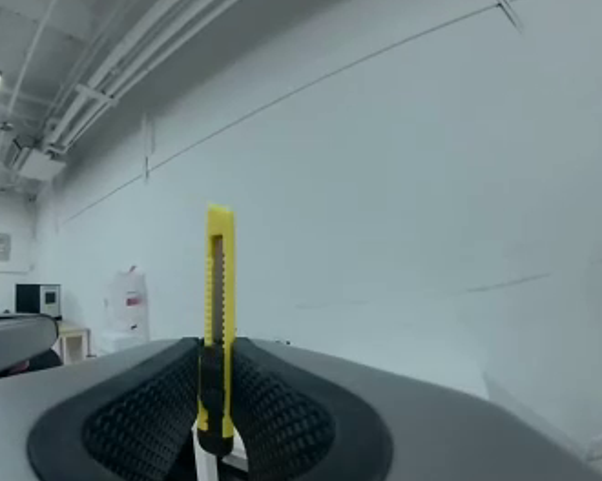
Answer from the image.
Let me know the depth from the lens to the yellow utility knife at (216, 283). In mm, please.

105 mm or so.

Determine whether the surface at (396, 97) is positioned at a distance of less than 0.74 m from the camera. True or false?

False

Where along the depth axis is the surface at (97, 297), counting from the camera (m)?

It's roughly 2.210 m from the lens.

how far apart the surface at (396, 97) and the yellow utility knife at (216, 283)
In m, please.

Just about 1.341 m.

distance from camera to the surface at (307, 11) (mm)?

Approximately 1386 mm.

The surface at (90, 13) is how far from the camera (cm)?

Somewhere near 153.8 cm.

